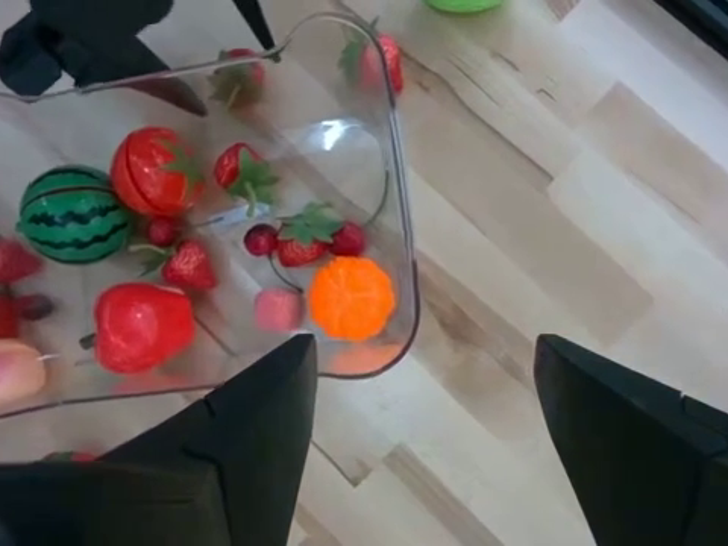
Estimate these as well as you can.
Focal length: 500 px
The true width of the striped watermelon at (x=69, y=213) is 5.4 cm.
The z-distance from the camera to the tomato at (x=152, y=164) is 29.0 cm.
The distance from the camera to the striped watermelon at (x=69, y=213) is 28.8 cm.
